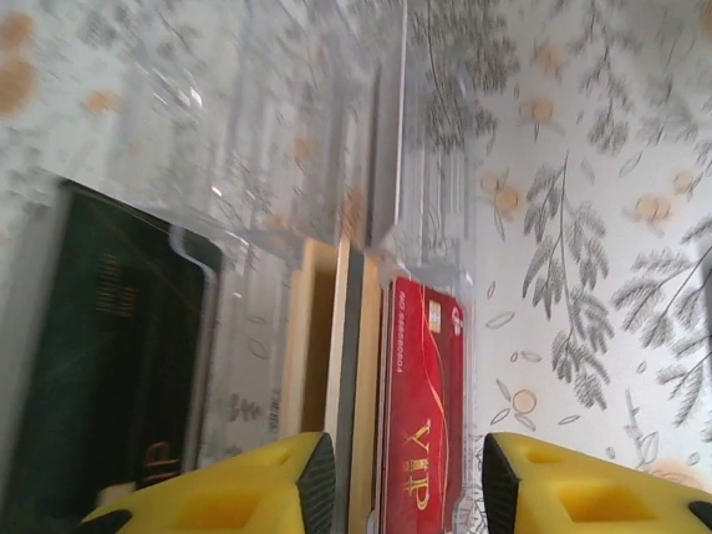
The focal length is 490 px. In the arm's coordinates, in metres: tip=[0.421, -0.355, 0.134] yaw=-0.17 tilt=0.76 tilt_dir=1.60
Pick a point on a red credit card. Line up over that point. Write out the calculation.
Red credit card: pixel (427, 402)
Where the gripper would land: (452, 440)
Offset right in the image ~ -0.007 m
Offset up in the image ~ 0.013 m
Image right, in the arm's axes = (cos(yaw), sin(yaw)) = (cos(-0.17), sin(-0.17)) = (0.986, -0.169)
Image up, in the arm's axes = (-sin(yaw), cos(yaw)) = (0.169, 0.986)
Move = offset right * image right + offset up * image up = -0.007 * (0.986, -0.169) + 0.013 * (0.169, 0.986) = (-0.005, 0.014) m
New position = tip + move = (0.421, -0.355) + (-0.005, 0.014) = (0.416, -0.341) m
Length of the move = sqrt((-0.005)**2 + 0.014**2) = 0.015 m
Lined up already (within 0.02 m)? 0.015 < 0.02, so yes
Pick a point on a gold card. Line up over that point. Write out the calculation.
Gold card: pixel (318, 340)
Where the gripper would land: (452, 440)
Offset right in the image ~ -0.036 m
Offset up in the image ~ 0.031 m
Image right, in the arm's axes = (cos(yaw), sin(yaw)) = (cos(-0.17), sin(-0.17)) = (0.986, -0.169)
Image up, in the arm's axes = (-sin(yaw), cos(yaw)) = (0.169, 0.986)
Move = offset right * image right + offset up * image up = -0.036 * (0.986, -0.169) + 0.031 * (0.169, 0.986) = (-0.030, 0.037) m
New position = tip + move = (0.421, -0.355) + (-0.030, 0.037) = (0.391, -0.318) m
Length of the move = sqrt((-0.030)**2 + 0.037**2) = 0.048 m
Lined up already (within 0.02 m)? 0.048 >= 0.02, so no
